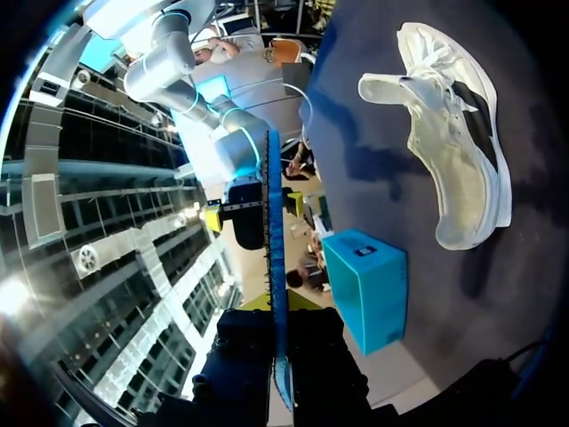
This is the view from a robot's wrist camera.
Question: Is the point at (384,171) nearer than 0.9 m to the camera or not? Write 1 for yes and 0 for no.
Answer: 1

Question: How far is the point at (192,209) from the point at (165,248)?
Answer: distance from the point at (192,209) to the point at (165,248) is roughly 1.95 m

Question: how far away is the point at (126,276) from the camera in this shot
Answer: Looking through the camera, the point at (126,276) is about 2.84 m away.

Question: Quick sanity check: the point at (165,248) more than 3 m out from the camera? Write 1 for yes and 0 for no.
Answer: 1

